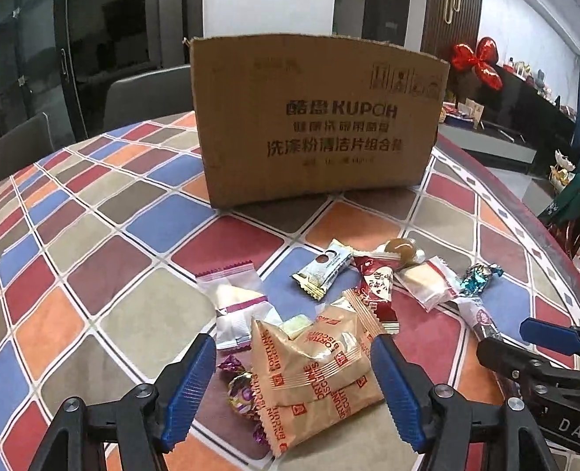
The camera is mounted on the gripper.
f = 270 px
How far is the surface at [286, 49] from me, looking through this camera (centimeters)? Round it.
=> 16 centimeters
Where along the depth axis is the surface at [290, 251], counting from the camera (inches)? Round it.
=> 8 inches
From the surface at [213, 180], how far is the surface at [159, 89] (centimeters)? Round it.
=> 51 centimeters
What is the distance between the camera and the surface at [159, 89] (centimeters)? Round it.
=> 53 centimeters
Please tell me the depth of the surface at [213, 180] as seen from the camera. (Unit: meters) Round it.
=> 0.21 meters
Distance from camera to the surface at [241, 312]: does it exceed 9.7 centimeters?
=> Yes
